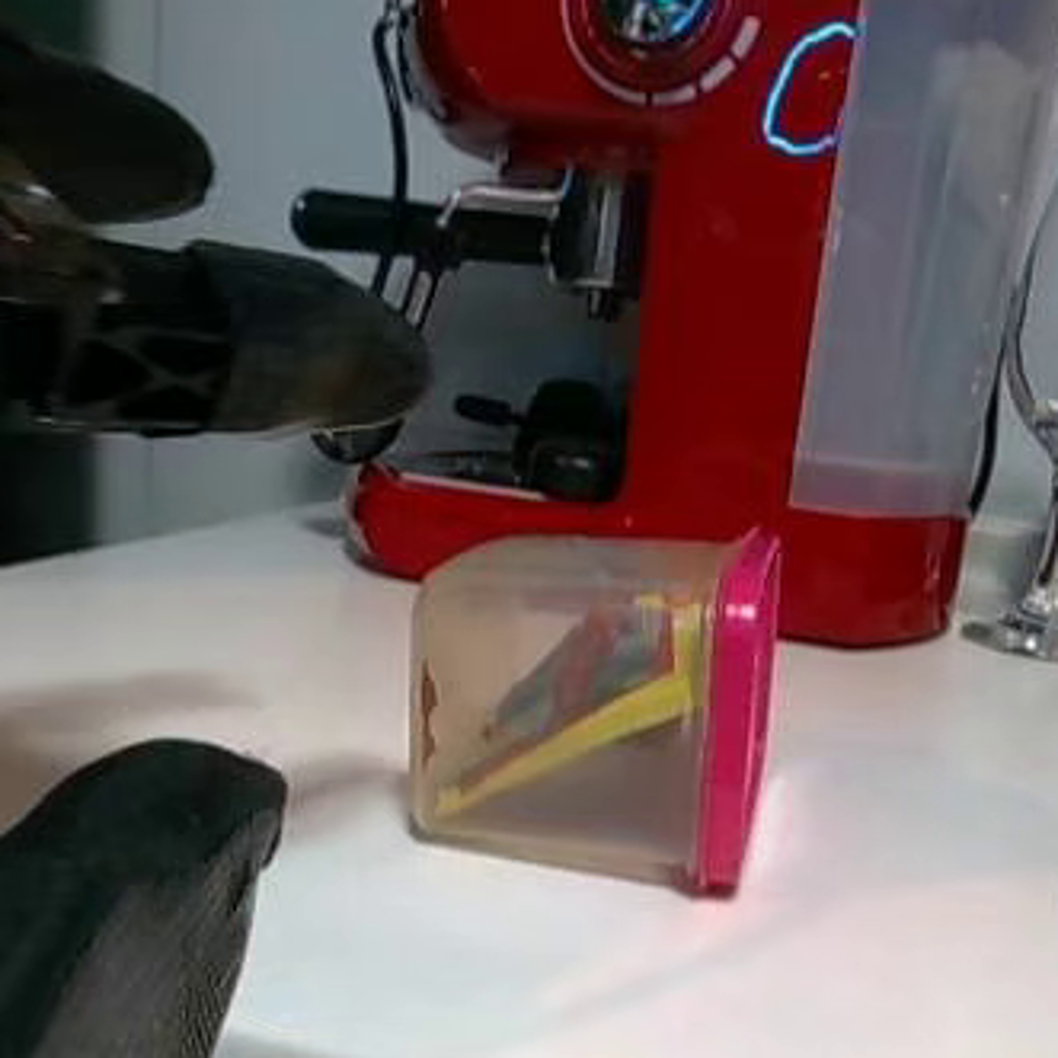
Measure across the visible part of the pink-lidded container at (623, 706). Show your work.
Physical size ≈ 7.5 cm
Opposite edges: (410, 692), (767, 716)
Size in pixels = √((767 - 410)² + (716 - 692)²) = 358 px
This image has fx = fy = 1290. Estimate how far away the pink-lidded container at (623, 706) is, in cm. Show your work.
Distance = focal length · physical size / size in pixels = 1290 · 7.5 / 358 = 27.0 cm
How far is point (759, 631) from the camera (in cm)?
24.3
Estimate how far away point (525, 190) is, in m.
0.547
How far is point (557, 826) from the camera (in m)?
0.265
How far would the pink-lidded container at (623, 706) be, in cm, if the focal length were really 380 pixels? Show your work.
Distance = focal length · physical size / size in pixels = 380 · 7.5 / 358 = 8.0 cm
